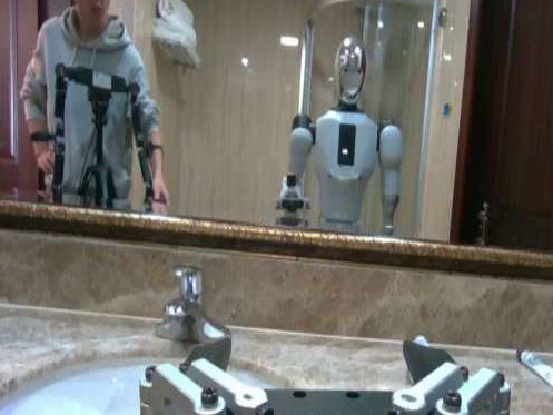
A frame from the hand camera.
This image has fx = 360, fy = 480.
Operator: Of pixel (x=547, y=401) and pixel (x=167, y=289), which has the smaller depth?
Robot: pixel (x=547, y=401)
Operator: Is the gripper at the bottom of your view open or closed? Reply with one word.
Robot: Open
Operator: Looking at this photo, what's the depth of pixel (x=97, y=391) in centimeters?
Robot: 24.7
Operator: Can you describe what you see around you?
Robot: I'm looking over a marble-patterned counter with a white sink and a shiny metal tap, and my gripper is at the bottom of the view. A large mirror with a gold-coloured frame hangs behind the counter. It reflects a silver and white humanoid robot and a person in a grey hooded top standing near some black equipment.
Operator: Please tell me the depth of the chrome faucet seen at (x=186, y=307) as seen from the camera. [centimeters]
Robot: 31.1
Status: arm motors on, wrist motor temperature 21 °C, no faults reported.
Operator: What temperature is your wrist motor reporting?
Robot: 21 °C
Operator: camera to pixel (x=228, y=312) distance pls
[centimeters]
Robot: 34.3
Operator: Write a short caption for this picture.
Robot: A humanoid robot and a person in a hoodie are reflected in a mirror above a bathroom sink.
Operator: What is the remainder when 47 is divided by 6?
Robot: The remainder is 5.
